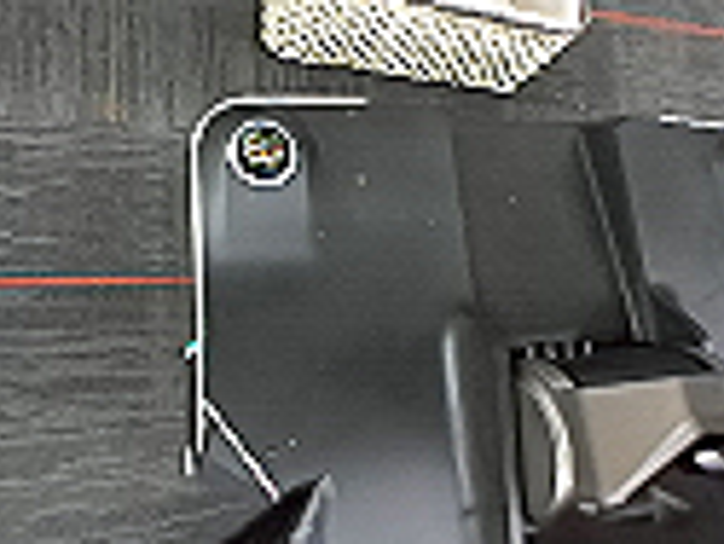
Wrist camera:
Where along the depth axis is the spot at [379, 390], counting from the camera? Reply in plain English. The camera sees the spot at [379, 390] at a depth of 0.408 m.
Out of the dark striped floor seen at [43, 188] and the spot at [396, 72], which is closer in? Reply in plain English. Between the dark striped floor seen at [43, 188] and the spot at [396, 72], the one more in the foreground is the dark striped floor seen at [43, 188].
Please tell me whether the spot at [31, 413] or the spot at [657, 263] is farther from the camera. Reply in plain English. As for the spot at [31, 413] and the spot at [657, 263], the farther away is the spot at [31, 413].
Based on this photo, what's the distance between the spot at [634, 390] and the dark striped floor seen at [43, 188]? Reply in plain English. Going straight from the spot at [634, 390] to the dark striped floor seen at [43, 188] covers 0.656 m.
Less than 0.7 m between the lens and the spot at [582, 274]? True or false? true
